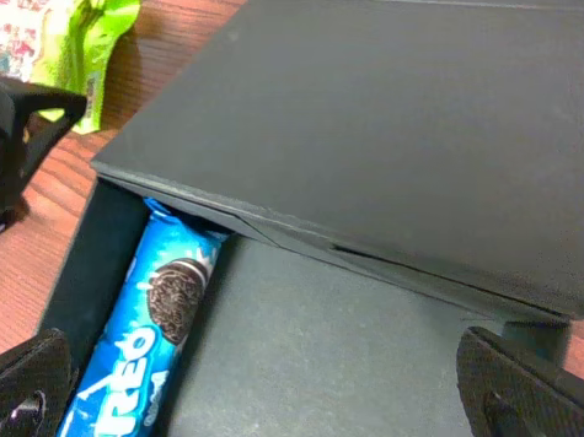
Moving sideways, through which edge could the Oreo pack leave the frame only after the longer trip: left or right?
Right.
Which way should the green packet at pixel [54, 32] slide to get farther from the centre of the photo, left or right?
Left.
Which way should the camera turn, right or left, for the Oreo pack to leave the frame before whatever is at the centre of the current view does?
Right.
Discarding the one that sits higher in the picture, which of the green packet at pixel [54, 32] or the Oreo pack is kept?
The Oreo pack.
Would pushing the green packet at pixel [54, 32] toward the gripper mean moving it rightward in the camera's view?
Yes.
